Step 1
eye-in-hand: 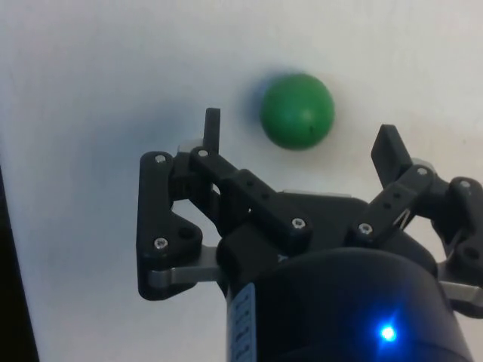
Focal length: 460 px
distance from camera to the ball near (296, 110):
247 mm
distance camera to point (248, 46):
269 mm
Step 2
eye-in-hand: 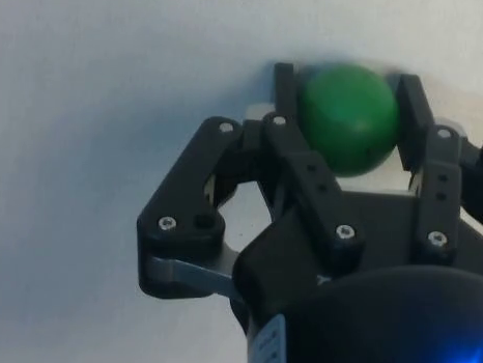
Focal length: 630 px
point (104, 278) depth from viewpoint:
334 mm
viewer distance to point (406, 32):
246 mm
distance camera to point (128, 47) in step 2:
253 mm
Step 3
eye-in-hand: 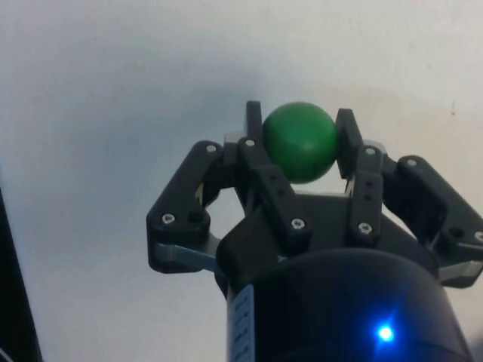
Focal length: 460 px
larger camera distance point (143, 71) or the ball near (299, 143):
point (143, 71)
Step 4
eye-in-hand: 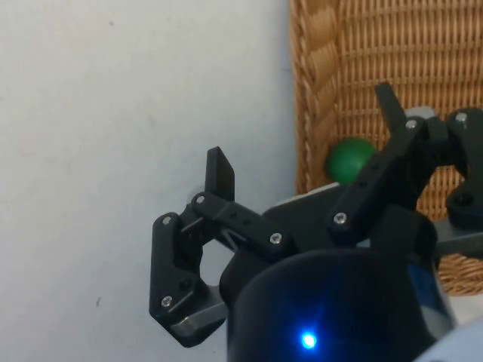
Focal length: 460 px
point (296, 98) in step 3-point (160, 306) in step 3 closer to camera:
point (296, 98) in step 3
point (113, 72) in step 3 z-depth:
316 mm
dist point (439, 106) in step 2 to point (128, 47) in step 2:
131 mm
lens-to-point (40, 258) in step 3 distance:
431 mm
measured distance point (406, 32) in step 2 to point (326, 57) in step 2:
32 mm
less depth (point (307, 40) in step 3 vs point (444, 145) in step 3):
point (307, 40) in step 3
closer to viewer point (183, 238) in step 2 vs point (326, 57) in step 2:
point (183, 238) in step 2
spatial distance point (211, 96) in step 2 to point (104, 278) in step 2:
125 mm
